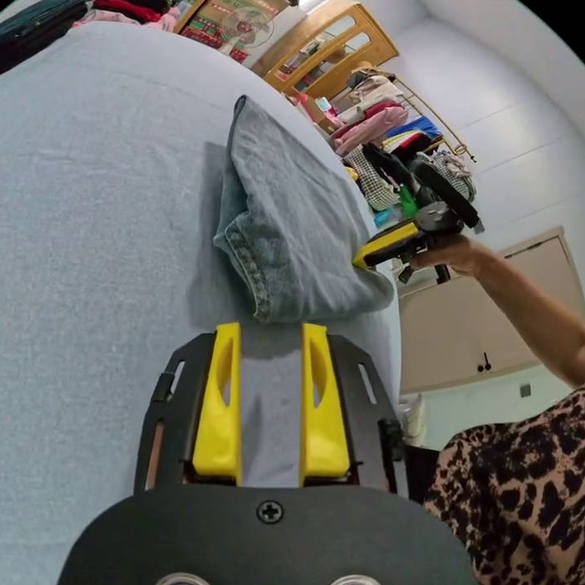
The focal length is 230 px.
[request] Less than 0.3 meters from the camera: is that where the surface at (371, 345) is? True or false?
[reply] false
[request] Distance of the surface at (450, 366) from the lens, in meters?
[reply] 1.657 meters
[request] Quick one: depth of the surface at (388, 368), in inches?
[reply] 15.0 inches
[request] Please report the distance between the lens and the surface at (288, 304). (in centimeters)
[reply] 19.6 centimeters
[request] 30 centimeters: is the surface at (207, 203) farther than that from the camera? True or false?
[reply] false
